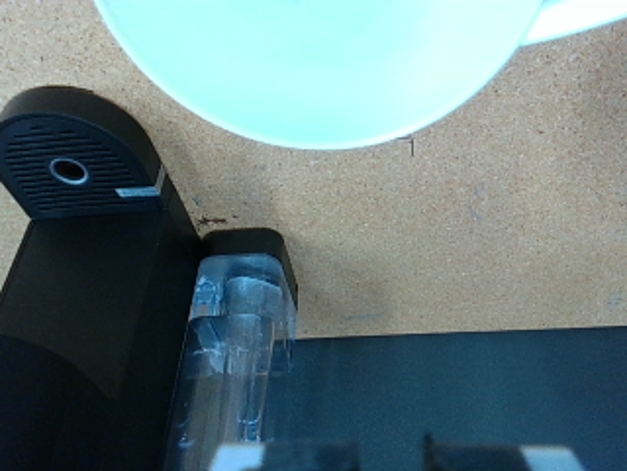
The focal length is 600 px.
- depth of the point at (x=408, y=258): 58 cm
- distance camera to the point at (x=375, y=248): 57 cm
- camera proximity the point at (x=488, y=63) vs the point at (x=269, y=85): The point at (x=488, y=63)
- est. distance the point at (x=543, y=440) to the point at (x=488, y=63): 59 cm
- relative depth the point at (x=543, y=440) wrt the point at (x=363, y=46): 48 cm
